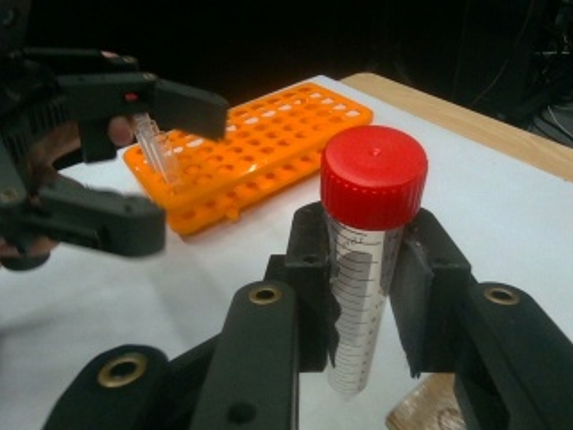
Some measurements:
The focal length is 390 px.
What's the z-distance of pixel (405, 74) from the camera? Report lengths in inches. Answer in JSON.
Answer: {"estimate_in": 63.3}
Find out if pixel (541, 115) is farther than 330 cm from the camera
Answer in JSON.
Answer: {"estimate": false}
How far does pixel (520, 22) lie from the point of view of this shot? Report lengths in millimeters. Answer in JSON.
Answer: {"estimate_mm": 1250}
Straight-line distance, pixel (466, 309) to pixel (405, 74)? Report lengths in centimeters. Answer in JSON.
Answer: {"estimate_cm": 172.6}
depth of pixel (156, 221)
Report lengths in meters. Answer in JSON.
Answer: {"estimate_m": 0.138}
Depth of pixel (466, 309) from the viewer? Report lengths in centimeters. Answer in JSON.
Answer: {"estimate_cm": 6.7}
